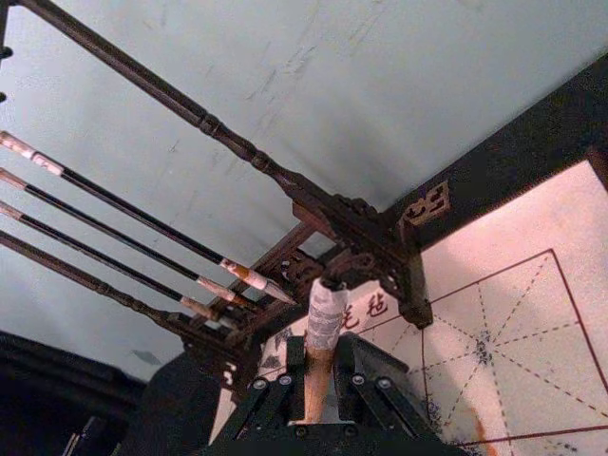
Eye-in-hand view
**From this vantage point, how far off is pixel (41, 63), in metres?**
0.348

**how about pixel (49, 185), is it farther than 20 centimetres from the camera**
Yes

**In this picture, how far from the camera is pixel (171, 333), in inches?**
28.7

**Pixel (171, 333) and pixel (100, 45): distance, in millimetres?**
620

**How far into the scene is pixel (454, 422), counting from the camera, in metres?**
0.217

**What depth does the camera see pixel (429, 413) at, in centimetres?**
23.3

